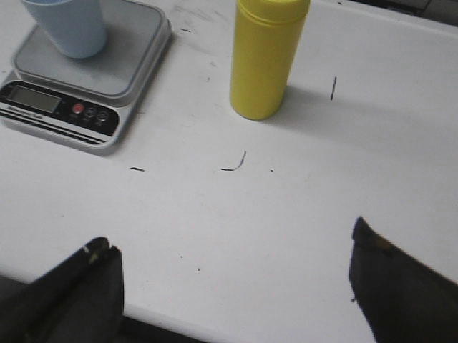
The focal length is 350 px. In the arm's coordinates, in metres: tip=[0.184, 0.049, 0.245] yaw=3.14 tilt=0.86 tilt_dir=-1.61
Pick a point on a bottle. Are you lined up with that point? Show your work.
Bottle: pixel (265, 58)
Where the gripper would land if lowered vertically: (227, 321)
Gap right in the image ≈ 0.038 m
Gap up in the image ≈ 0.213 m
Image right, in the arm's axes = (cos(yaw), sin(yaw)) = (cos(3.14), sin(3.14)) = (-1.000, 0.002)
Image up, in the arm's axes = (-sin(yaw), cos(yaw)) = (-0.002, -1.000)
Move = gap right · image right + gap up · image up = 0.038 · (-1.000, 0.002) + 0.213 · (-0.002, -1.000) = (-0.038, -0.213) m
Target = tip + move = (0.184, 0.049) + (-0.038, -0.213) = (0.146, -0.164) m
Length of the move = √((-0.038)² + (-0.213)²) = 0.216 m
Lined up (within 0.02 m)? 0.216 ≥ 0.02, so no
